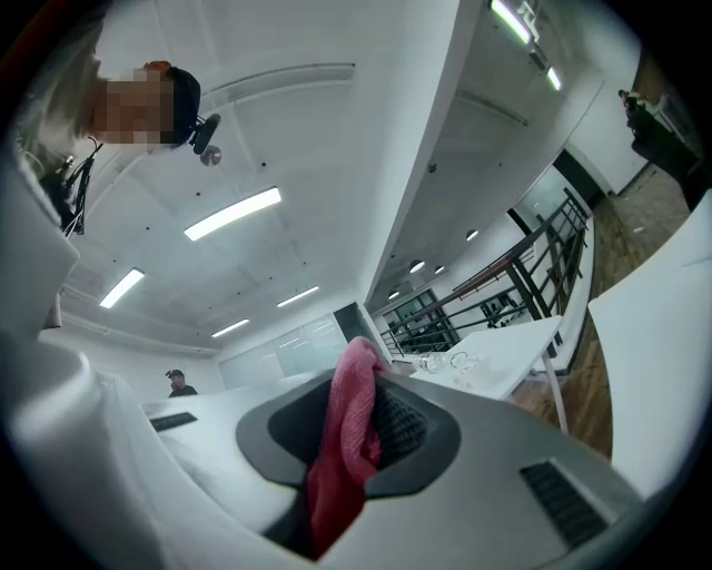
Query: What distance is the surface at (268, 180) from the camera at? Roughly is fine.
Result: 2.2 m.
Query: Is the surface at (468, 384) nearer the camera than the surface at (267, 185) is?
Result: Yes.
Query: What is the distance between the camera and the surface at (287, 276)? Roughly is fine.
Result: 4.7 m.
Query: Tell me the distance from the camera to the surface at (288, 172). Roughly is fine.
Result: 2.2 m.
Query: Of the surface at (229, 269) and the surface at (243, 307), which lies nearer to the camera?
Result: The surface at (229, 269).
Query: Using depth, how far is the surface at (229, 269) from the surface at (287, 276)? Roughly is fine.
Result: 1.6 m.
